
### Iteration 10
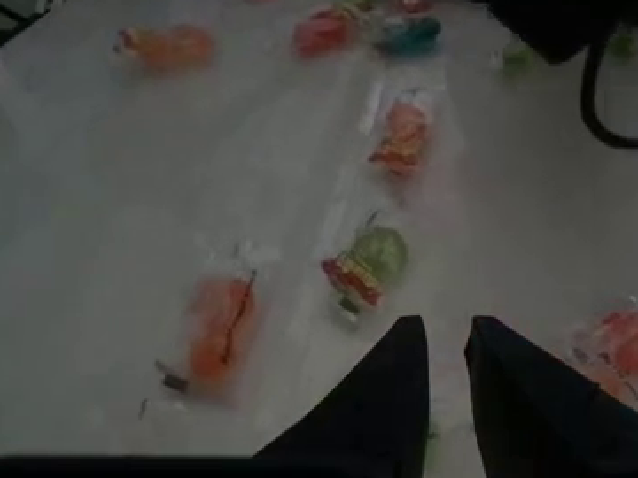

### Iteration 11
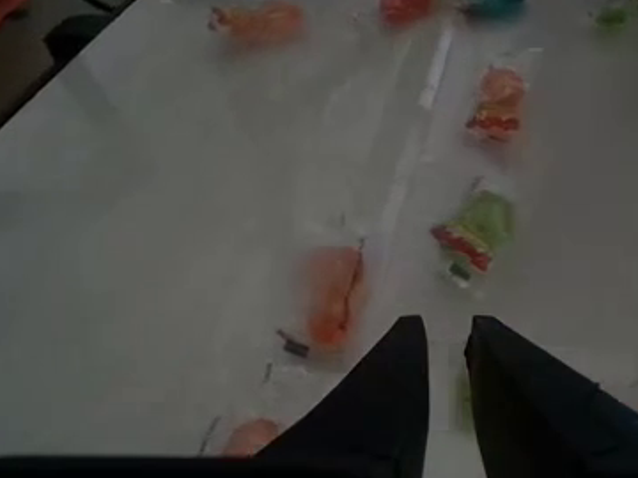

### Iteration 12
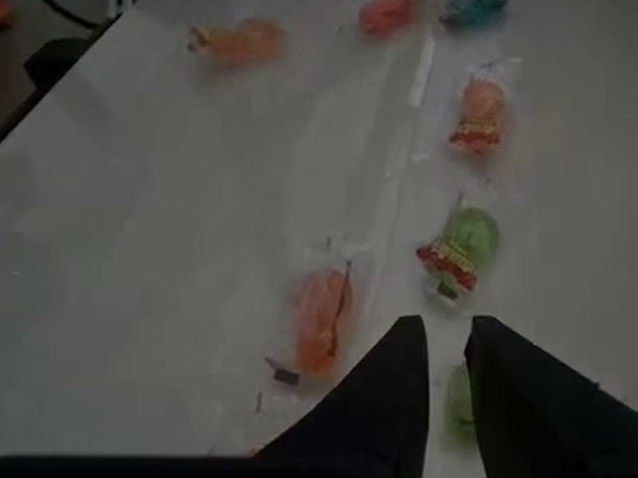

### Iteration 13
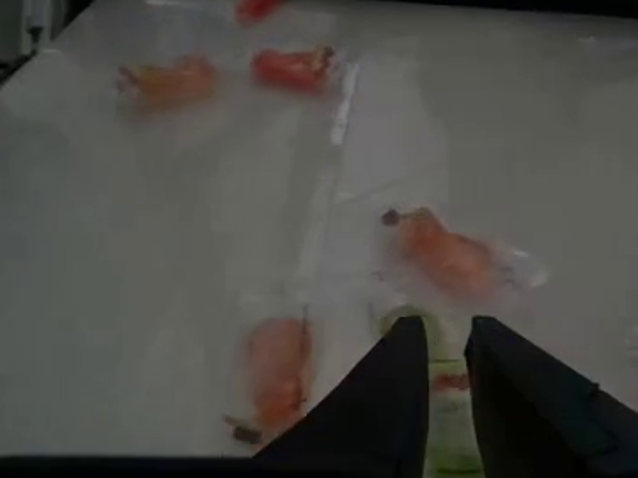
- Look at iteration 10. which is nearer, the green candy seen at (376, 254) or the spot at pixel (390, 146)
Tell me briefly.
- The green candy seen at (376, 254), I think.
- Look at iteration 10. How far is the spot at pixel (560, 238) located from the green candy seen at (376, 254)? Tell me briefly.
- ~3.7 in
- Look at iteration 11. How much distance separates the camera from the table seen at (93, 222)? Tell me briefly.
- 10.9 in.
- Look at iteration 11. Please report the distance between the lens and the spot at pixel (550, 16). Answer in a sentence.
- It's about 14.1 in away.
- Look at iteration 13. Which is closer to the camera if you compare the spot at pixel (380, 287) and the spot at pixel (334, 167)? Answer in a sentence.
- The spot at pixel (380, 287) is in front.
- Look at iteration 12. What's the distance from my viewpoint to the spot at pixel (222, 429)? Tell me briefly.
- Around 8.3 in.
